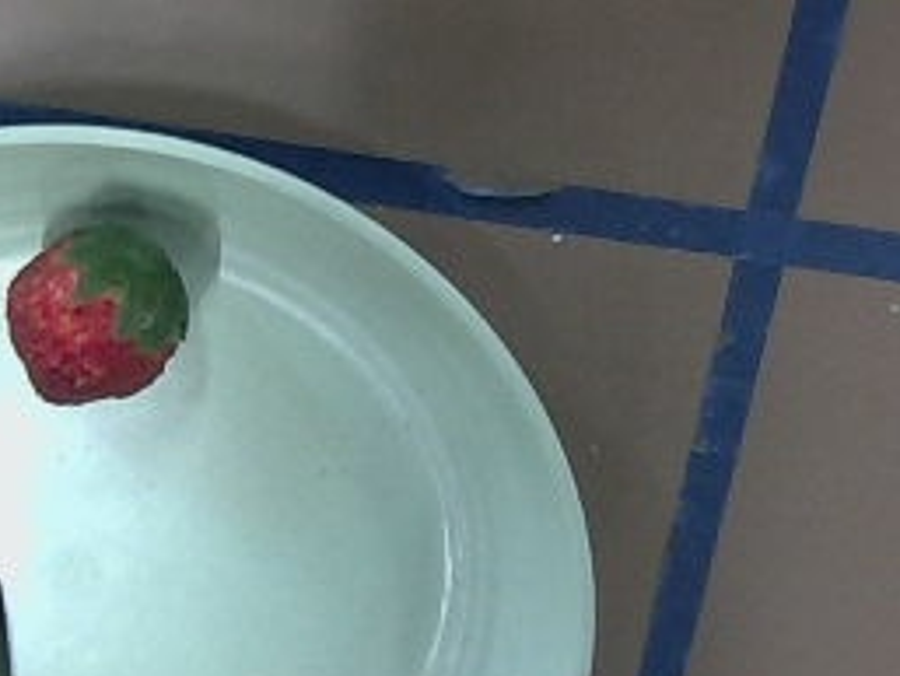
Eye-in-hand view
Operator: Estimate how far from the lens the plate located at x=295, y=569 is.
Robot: 32.8 centimetres
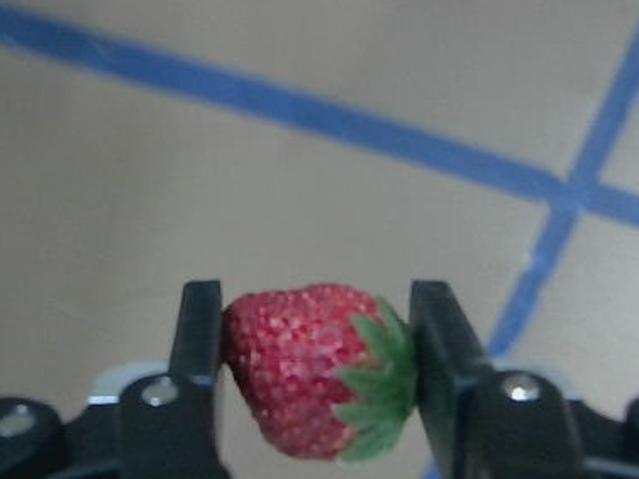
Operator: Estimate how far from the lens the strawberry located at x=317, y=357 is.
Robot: 13.5 centimetres
